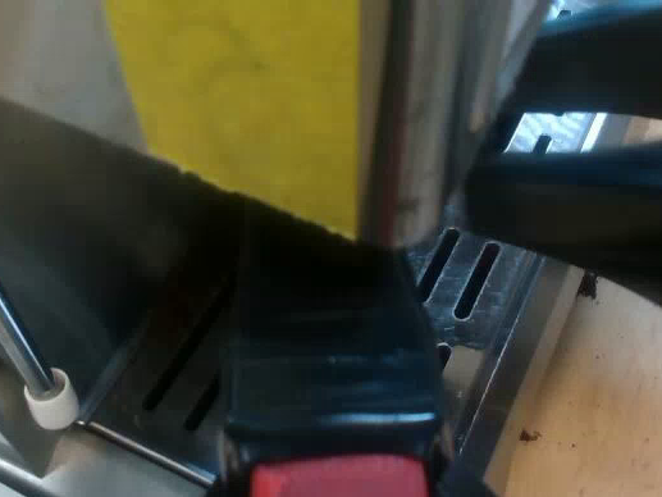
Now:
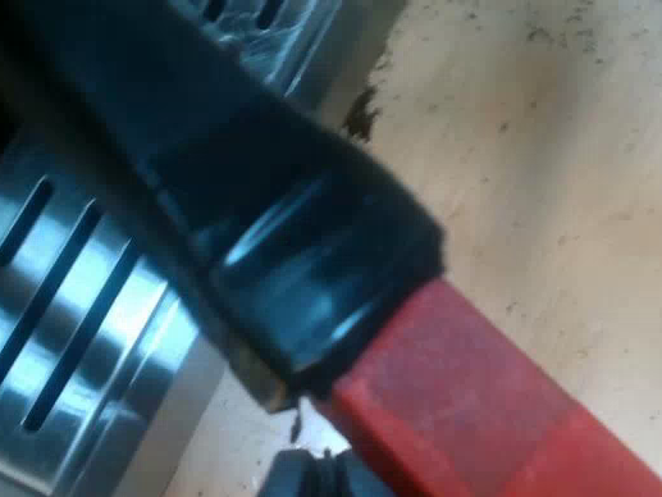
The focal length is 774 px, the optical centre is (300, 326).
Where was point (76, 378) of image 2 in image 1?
hidden
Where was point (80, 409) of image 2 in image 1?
hidden
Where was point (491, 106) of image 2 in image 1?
out of view
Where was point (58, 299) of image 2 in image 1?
hidden
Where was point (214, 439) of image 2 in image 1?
out of view
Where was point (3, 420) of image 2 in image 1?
hidden
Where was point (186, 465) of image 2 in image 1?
out of view
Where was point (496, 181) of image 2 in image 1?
out of view
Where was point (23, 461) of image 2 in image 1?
out of view
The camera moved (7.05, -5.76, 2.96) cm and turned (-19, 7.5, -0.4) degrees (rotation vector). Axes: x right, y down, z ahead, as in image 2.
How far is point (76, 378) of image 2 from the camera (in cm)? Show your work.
In image 1: hidden, so can't triangulate
Estimated depth ~ 21.9 cm
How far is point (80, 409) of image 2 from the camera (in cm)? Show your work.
In image 1: hidden, so can't triangulate
Estimated depth ~ 21.8 cm
